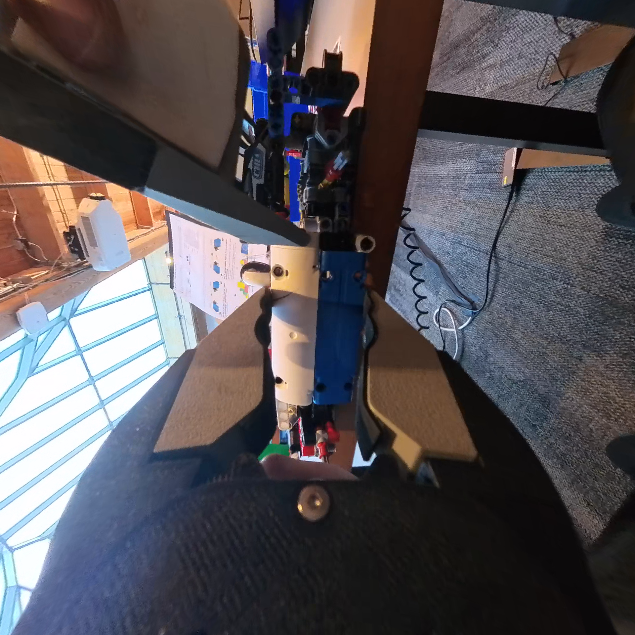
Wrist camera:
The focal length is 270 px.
I'm trying to figure out if point (246, 561) or point (618, 311) is closer to the camera. Which? point (246, 561)
From this vantage point, how far off is point (244, 285)? [centimetres] Roughly is fine. 81 cm
From point (618, 311), how far is point (440, 48)? [centimetres] Roughly is fine. 131 cm
Which one is farther, camera-wise: point (441, 34) or point (331, 199)? point (441, 34)
Could you work out the distance between point (244, 285) and point (331, 199)? [centimetres] Roughly is fine. 71 cm
